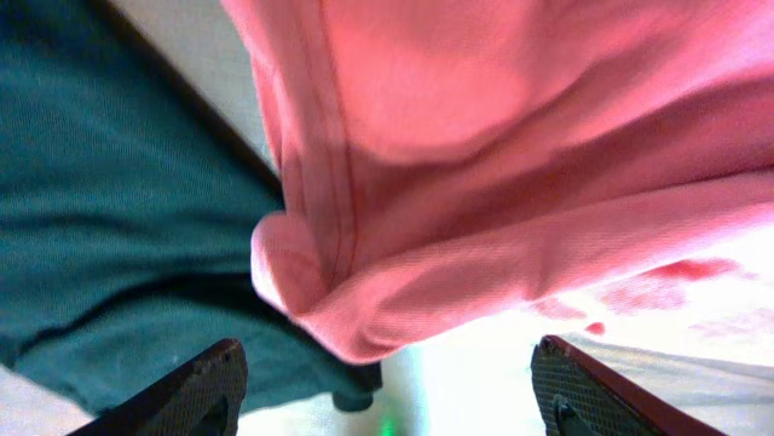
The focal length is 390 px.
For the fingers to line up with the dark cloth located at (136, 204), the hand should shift 0.108 meters left.
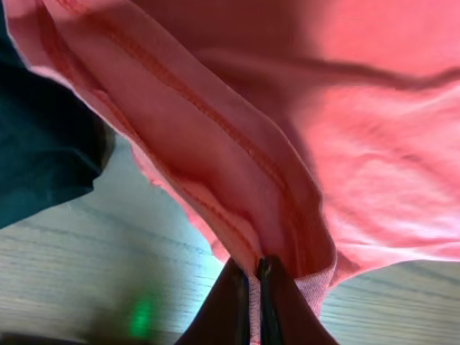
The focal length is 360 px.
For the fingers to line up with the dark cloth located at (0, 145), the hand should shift 0.135 meters left.
